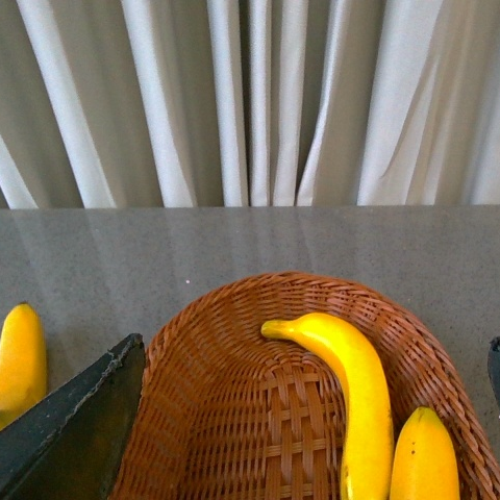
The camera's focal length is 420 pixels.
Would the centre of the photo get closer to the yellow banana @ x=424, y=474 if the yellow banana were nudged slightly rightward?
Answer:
No.
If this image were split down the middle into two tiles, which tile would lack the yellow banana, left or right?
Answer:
Left.
